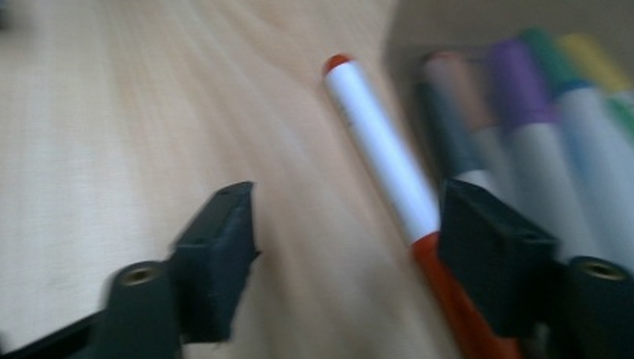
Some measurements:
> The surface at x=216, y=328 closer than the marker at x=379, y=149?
Yes.
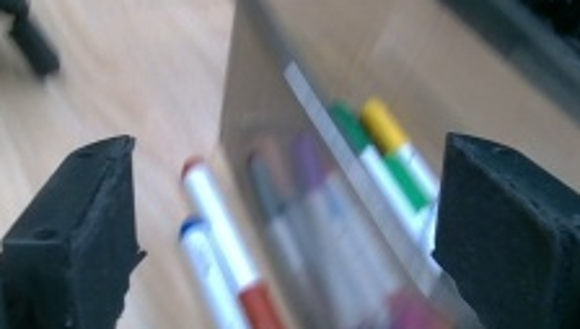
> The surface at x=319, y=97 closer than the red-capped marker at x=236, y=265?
Yes.
